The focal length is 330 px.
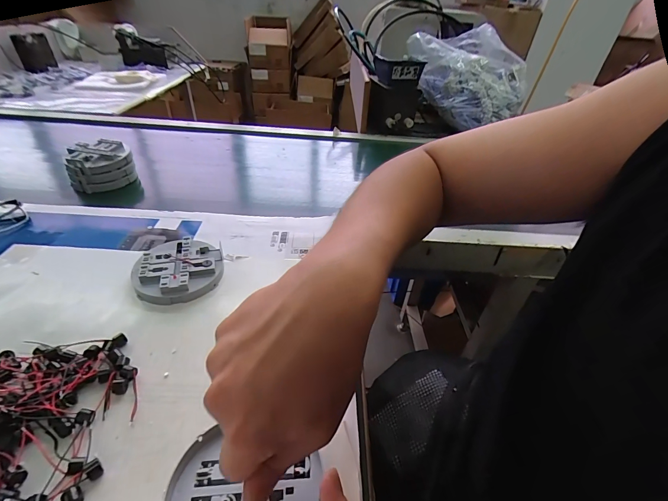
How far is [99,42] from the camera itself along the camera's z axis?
4.320ft

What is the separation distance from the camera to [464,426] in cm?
37.1

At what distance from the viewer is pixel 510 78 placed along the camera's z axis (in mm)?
887

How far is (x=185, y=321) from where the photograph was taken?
360mm

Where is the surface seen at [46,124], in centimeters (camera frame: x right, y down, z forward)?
(-74.0, -32.3, 84.8)

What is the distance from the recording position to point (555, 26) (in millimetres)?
2019

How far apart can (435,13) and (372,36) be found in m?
0.217

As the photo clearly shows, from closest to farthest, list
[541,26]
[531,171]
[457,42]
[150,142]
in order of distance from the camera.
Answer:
1. [531,171]
2. [150,142]
3. [457,42]
4. [541,26]

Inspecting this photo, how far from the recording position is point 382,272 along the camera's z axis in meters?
0.200

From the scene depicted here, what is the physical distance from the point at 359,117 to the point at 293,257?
4.996 ft

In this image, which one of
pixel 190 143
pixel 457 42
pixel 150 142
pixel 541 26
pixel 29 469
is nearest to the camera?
pixel 29 469

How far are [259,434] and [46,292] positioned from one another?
365 millimetres

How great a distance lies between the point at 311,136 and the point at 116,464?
0.765 meters

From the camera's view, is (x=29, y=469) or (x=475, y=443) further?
(x=475, y=443)

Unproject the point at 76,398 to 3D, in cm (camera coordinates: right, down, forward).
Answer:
(-22.4, 12.9, 28.7)

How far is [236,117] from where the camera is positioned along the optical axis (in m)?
2.275

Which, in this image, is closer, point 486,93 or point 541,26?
point 486,93

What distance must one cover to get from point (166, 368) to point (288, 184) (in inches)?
18.43

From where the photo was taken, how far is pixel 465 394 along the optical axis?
15.46 inches

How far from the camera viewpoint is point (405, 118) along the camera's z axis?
899mm

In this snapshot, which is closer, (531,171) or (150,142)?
(531,171)

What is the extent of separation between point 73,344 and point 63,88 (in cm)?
114.5

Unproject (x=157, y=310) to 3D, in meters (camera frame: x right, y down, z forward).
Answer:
(-0.198, 0.067, 0.369)
